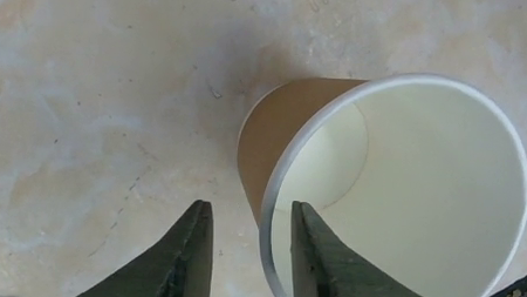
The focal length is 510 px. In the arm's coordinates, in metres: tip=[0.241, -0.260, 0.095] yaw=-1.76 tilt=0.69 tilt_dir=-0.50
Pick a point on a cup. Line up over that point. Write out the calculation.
Cup: pixel (396, 150)
Going straight down, the gripper lands at: (250, 216)
Offset right in the picture ≈ 0.078 m
Offset up in the picture ≈ 0.005 m
Picture right, in the arm's axes = (cos(yaw), sin(yaw)) = (cos(-1.76), sin(-1.76)) = (-0.188, -0.982)
Picture up, in the arm's axes = (-sin(yaw), cos(yaw)) = (0.982, -0.188)
Move = offset right * picture right + offset up * picture up = 0.078 * (-0.188, -0.982) + 0.005 * (0.982, -0.188) = (-0.010, -0.078) m
New position = tip + move = (0.241, -0.260) + (-0.010, -0.078) = (0.231, -0.338) m
Distance to move = sqrt((-0.010)^2 + (-0.078)^2) = 0.079 m
Already lined up (within 0.02 m)? 0.079 >= 0.02, so no
